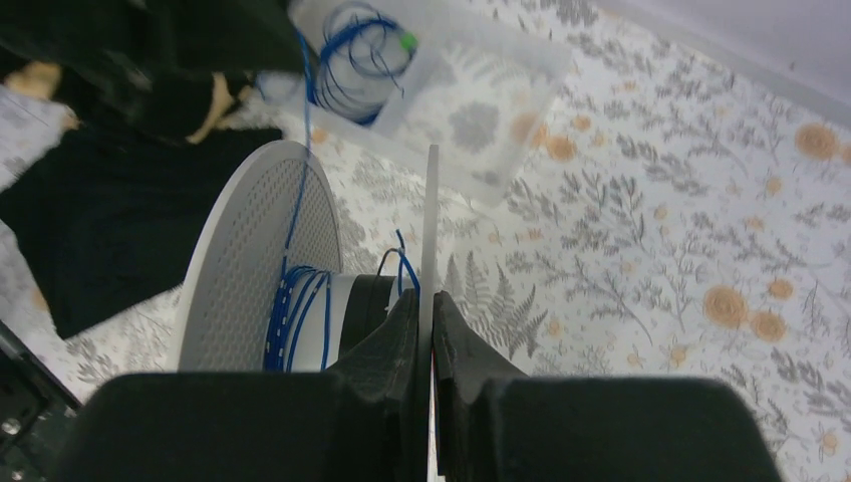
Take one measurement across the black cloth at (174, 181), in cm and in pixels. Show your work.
Physical size ≈ 32.3 cm
Edge pixels: (25, 257), (276, 130)
Size in the image = √((276 - 25)² + (257 - 130)²) = 281 px
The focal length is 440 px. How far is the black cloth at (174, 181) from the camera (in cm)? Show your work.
Distance from the camera = focal length × physical size / size in the image = 440 × 32.3 / 281 = 50.6 cm
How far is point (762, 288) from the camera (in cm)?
41.5
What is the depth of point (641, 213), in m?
0.444
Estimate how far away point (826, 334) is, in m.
0.399
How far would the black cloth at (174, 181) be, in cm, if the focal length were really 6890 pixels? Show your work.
Distance from the camera = focal length × physical size / size in the image = 6890 × 32.3 / 281 = 792.0 cm
